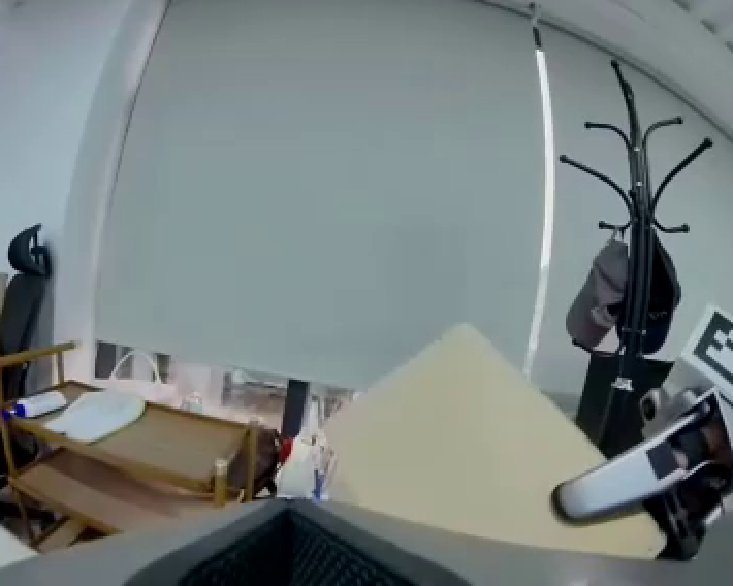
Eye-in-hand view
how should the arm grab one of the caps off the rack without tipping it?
pinch the fabric, lift gently off the hook
I'd like the distance from the camera to the surface at column 405, row 283. Reply in plain English.
I'd estimate 111.3 cm.
Estimate the camera's range to the spot at column 467, row 446. Reply in plain English.
20.3 cm, roughly.
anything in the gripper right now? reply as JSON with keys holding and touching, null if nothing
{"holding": null, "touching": null}
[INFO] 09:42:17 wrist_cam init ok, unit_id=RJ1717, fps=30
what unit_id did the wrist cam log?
RJ1717
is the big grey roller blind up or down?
down
